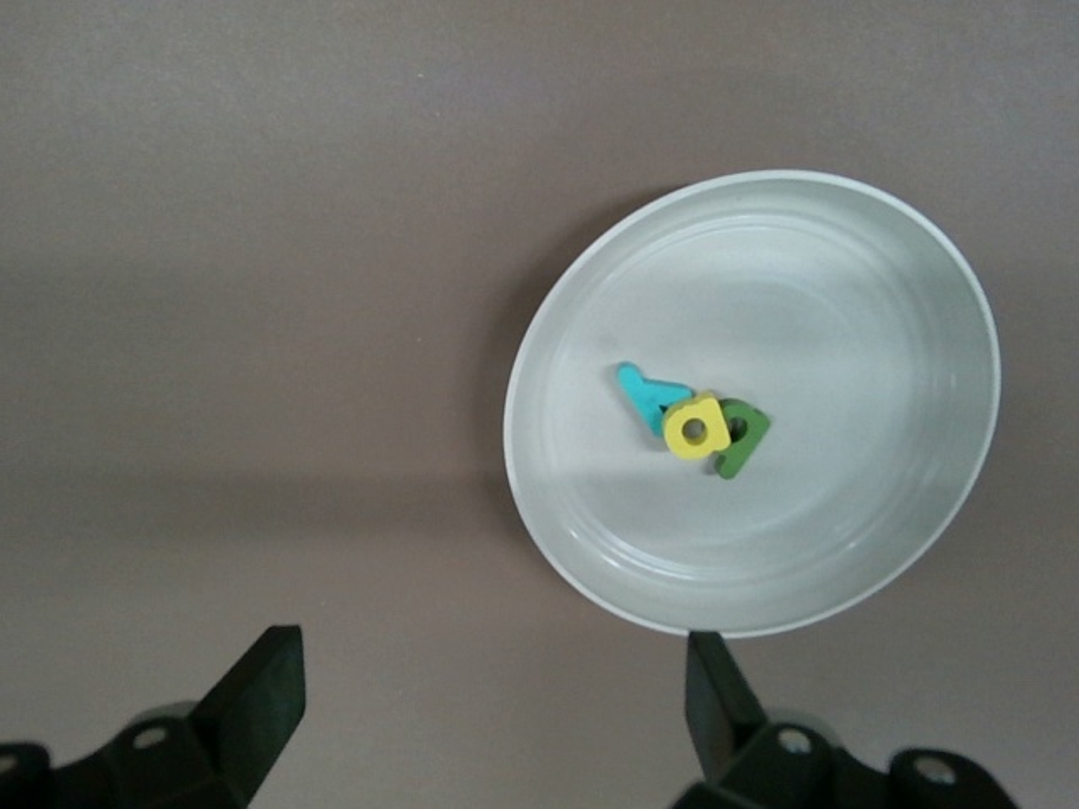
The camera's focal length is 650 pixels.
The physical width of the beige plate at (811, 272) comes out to 19.6 centimetres.
